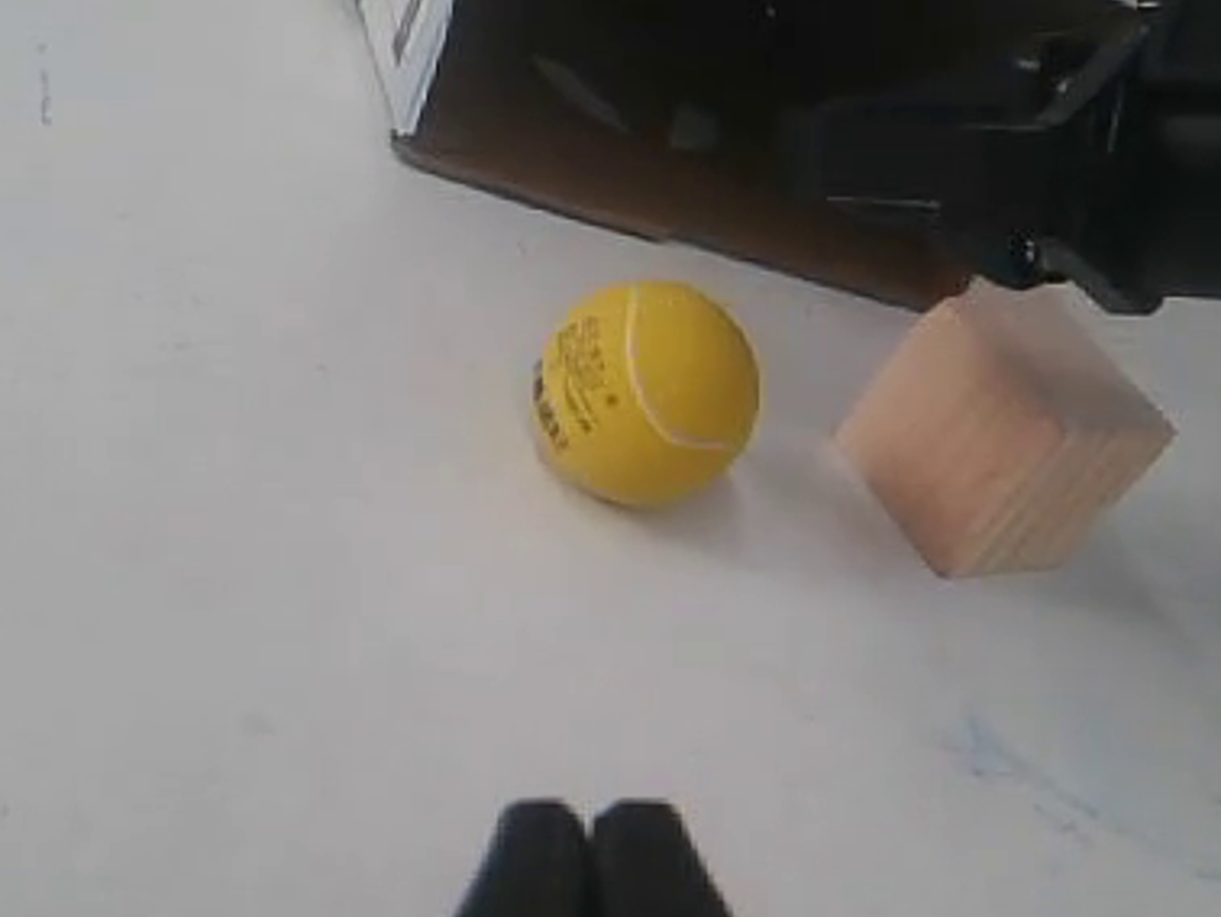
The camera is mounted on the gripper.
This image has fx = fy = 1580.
To swap the places of the yellow tennis ball at (644, 385) and the pale wooden cube at (996, 434), which way in the image must the yellow tennis ball at (644, 385) move, left or right?
right
As a diptych made by cutting this image in two, which panel omits the pale wooden cube at (996, 434), right or left?
left
